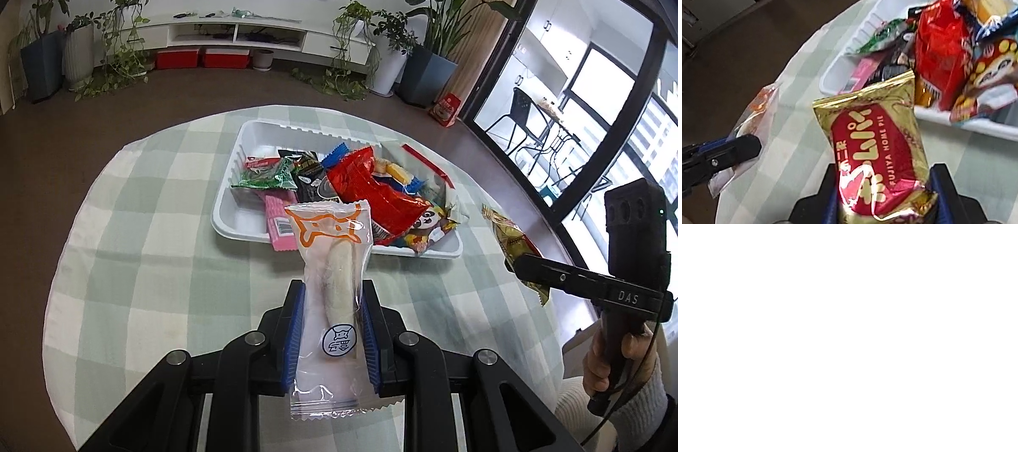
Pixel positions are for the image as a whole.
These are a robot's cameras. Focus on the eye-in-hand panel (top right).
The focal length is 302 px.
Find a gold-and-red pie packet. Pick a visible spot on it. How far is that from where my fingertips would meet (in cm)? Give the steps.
Where the fingertips would meet: pixel (889, 179), depth ≈ 12.9 cm
Gold-and-red pie packet: pixel (878, 173), depth ≈ 9.4 cm
Ahead = object depth − fingertip depth = 9.4 − 12.9 = -3.5 cm
Right of the fingertips ≈ -0.4 cm
Down from the fingertips ≈ -1.2 cm
Total distance = √(ahead² + right² + down²) = √((-3.5)² + (-0.4)² + (-1.2)²) = 3.7 cm
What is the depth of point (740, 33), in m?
3.17
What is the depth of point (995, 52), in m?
0.23
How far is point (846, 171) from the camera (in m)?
0.10
